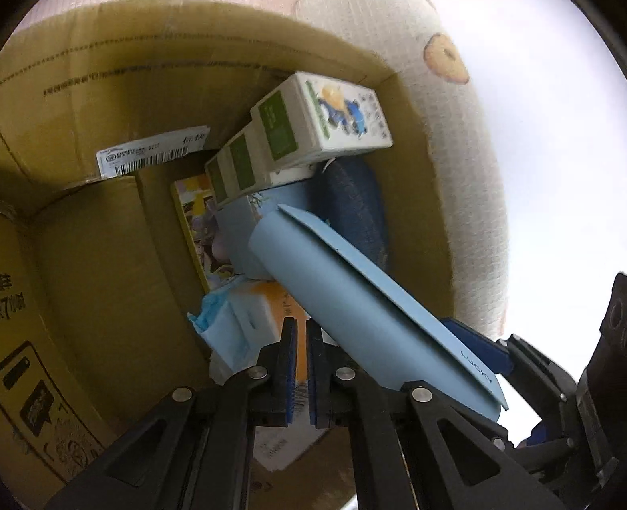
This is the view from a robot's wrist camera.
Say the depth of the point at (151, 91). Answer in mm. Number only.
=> 85
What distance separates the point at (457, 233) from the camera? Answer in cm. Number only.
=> 20.1
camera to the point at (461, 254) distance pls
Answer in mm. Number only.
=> 204
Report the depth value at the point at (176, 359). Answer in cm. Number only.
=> 22.4
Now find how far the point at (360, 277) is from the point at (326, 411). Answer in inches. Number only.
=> 2.7
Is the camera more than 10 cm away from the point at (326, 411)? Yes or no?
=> no
